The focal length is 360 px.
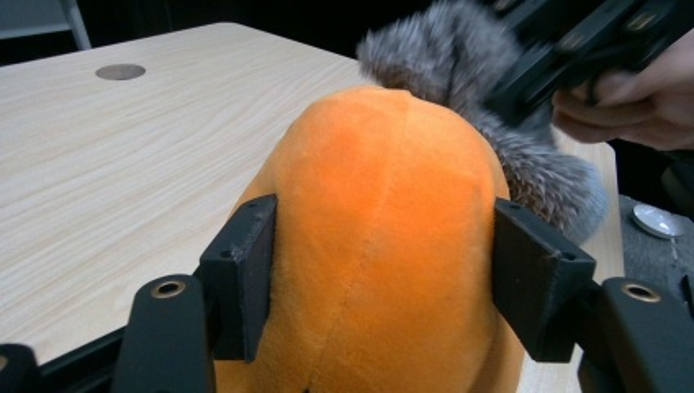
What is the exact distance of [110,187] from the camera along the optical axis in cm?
25.4

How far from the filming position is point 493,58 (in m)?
0.14

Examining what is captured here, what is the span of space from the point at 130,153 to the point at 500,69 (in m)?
0.28

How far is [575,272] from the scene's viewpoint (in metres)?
0.07

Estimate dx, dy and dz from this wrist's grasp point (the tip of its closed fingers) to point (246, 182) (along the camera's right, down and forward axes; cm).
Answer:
(-8.8, -1.8, 16.2)

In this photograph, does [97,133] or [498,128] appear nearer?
[498,128]

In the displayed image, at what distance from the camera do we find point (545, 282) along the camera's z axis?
0.227 feet

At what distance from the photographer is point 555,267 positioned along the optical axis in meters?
0.07

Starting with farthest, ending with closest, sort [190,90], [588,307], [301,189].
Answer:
[190,90] > [301,189] > [588,307]

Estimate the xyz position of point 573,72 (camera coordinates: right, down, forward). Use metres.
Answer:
(0.095, -0.052, 0.147)

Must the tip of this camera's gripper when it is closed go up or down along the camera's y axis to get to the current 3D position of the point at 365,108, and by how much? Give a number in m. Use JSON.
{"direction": "up", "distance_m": 0.030}

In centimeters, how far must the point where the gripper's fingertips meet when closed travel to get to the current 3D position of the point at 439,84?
6.1

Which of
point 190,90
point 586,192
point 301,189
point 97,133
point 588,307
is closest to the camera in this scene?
point 588,307

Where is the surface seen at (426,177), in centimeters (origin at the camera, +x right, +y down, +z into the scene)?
(1.9, -0.5, 8.5)

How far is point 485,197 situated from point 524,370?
0.14m

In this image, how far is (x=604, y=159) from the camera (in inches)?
14.87

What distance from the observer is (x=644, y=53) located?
146 millimetres

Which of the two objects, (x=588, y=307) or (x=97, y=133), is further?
(x=97, y=133)

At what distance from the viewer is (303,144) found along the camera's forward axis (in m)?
0.09

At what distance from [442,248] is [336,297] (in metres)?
0.03

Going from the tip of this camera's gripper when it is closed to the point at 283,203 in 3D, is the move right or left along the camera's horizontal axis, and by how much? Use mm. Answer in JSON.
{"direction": "left", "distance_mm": 26}

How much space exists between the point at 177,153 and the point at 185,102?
0.10m

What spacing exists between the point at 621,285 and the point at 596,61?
122mm

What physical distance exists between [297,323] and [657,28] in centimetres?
17.5

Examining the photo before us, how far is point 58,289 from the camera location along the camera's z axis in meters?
0.19

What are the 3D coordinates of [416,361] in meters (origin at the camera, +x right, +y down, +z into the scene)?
(0.016, 0.037, 0.080)

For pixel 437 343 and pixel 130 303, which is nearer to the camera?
pixel 437 343
